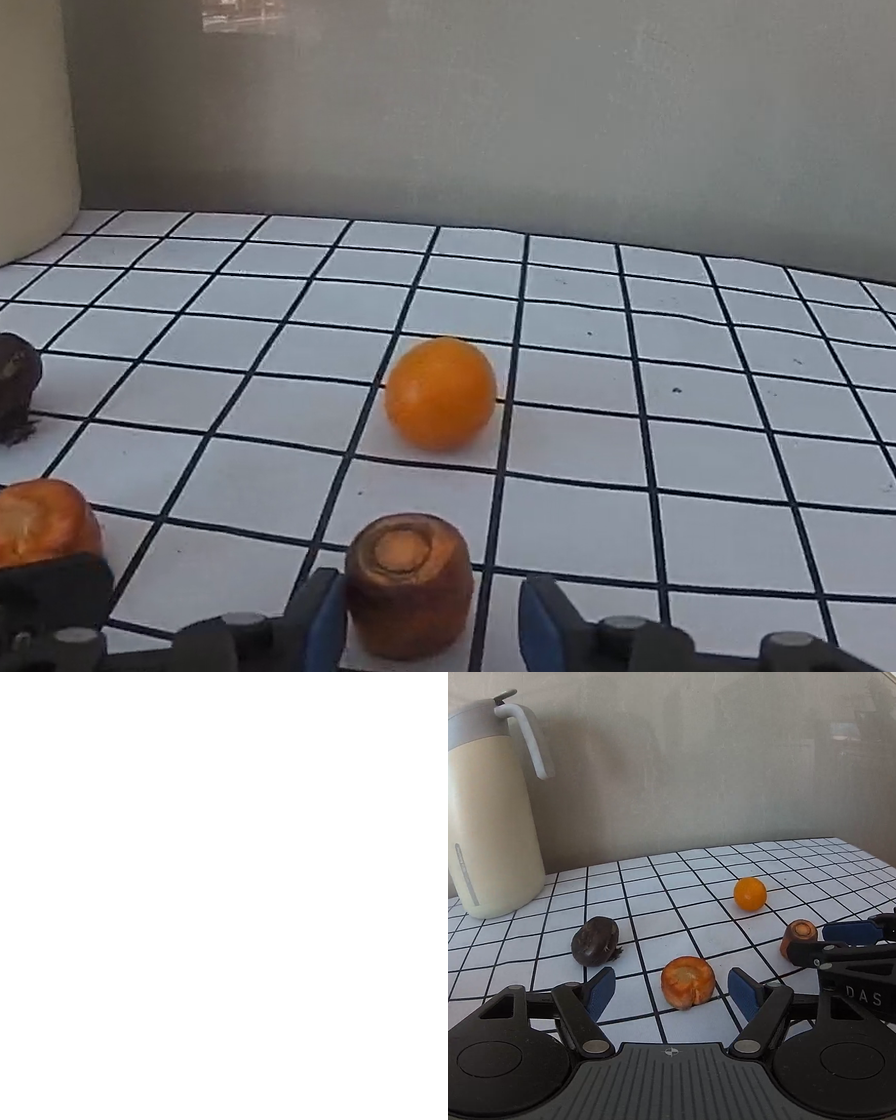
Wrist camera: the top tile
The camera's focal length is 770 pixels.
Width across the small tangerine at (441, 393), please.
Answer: Around 0.034 m, I'd say.
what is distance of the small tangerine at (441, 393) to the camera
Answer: Estimated at 0.225 m.
